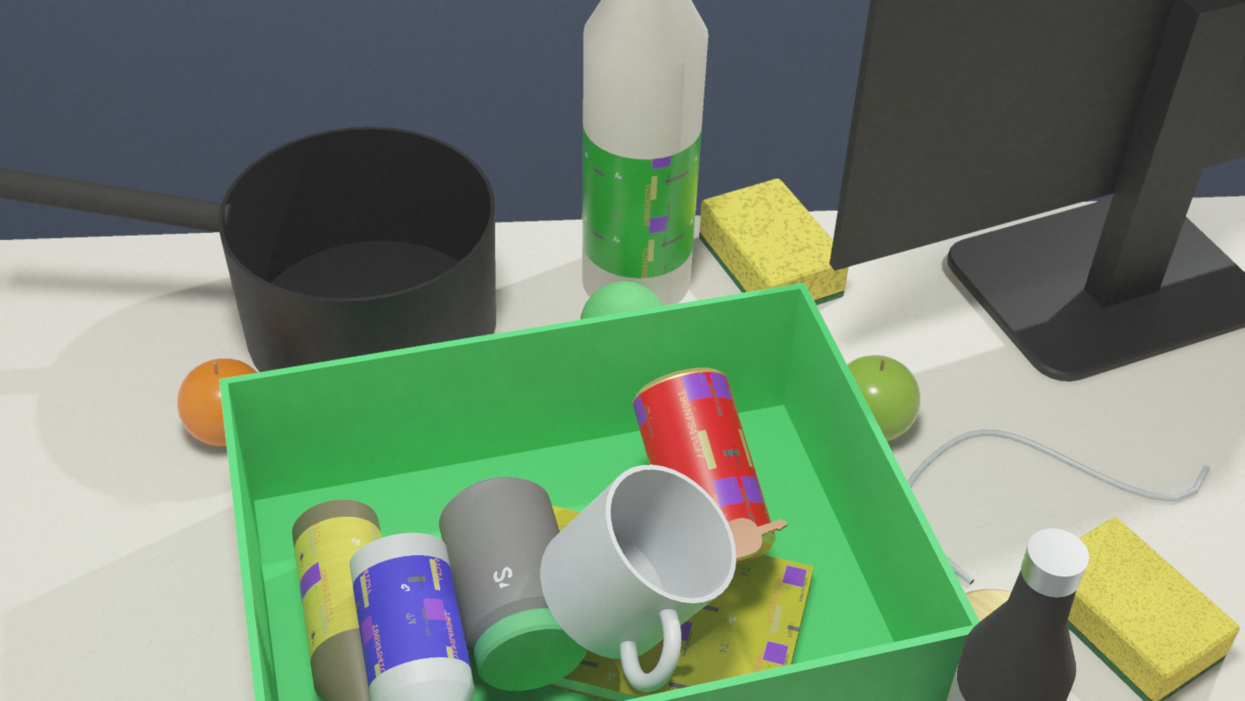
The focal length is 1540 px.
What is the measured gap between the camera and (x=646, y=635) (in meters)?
0.895

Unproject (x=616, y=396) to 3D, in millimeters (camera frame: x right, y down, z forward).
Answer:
(-4, 33, 1095)

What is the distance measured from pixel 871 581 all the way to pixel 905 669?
152mm

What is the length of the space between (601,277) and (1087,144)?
0.375 meters

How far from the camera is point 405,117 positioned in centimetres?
154.3

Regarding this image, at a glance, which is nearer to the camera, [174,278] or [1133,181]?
[1133,181]

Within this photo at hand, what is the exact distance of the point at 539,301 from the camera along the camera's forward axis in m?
1.229

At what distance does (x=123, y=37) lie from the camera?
145.2cm

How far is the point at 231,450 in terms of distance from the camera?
949 mm

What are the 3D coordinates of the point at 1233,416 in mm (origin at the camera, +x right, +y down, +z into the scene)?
(458, 50, 1156)

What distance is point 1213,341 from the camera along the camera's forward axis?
121.4cm

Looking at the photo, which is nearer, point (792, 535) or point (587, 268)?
point (792, 535)

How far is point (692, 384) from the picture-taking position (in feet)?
3.287

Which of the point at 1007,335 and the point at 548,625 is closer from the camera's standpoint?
the point at 548,625

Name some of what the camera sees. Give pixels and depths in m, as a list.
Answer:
- mug [660,550]: 0.959 m
- jar [506,583]: 0.920 m

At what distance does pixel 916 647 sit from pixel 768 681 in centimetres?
8.7

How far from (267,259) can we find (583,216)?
25.3cm

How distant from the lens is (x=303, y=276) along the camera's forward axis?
1237 mm
